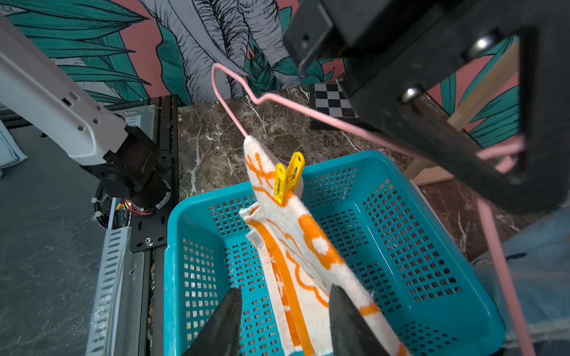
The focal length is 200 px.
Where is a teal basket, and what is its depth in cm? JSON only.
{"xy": [375, 217], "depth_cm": 35.3}
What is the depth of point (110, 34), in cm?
42.9
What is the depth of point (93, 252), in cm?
34.6
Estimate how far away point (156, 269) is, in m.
0.338
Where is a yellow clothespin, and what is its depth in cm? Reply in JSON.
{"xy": [288, 178], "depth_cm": 17.2}
